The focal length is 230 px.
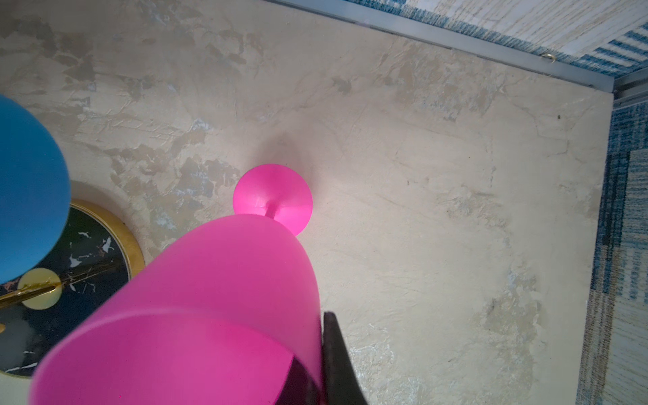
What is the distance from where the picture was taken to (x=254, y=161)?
0.825ft

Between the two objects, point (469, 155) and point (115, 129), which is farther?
point (469, 155)

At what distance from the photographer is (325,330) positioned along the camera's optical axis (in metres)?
0.083

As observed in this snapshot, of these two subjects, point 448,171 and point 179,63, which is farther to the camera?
point 448,171

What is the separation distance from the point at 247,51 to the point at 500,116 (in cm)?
31.5

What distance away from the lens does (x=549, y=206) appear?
0.297 m

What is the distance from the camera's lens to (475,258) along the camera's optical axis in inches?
11.16

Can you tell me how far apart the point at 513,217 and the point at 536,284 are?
0.289ft

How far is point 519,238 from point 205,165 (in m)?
0.390

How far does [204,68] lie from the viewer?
246mm

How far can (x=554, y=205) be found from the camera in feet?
0.979

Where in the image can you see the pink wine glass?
[210,298]

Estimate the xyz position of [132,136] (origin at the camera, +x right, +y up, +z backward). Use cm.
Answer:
(-19.5, 6.2, -23.6)

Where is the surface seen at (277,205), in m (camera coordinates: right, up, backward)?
(-0.040, -0.005, -0.213)

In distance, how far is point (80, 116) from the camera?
0.231m

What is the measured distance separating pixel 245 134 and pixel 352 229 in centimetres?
15.6

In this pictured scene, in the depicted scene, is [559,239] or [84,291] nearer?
[84,291]

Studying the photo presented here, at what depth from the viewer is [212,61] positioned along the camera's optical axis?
0.247 metres
